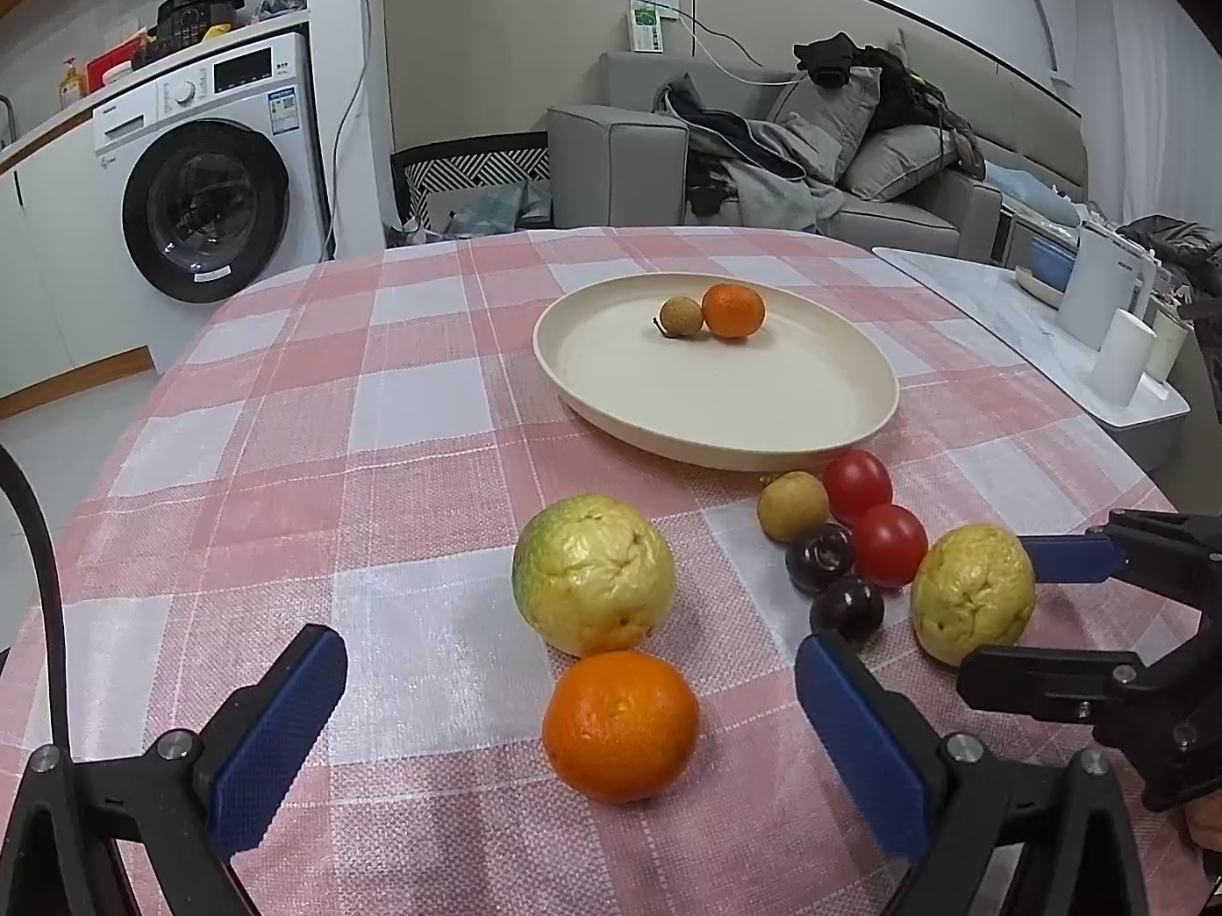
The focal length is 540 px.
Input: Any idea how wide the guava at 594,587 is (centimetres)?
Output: 4.7
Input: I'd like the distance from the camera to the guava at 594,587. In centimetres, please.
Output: 13.6
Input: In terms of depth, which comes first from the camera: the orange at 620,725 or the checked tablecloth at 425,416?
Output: orange
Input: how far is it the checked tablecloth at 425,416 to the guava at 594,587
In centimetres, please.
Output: 16.4
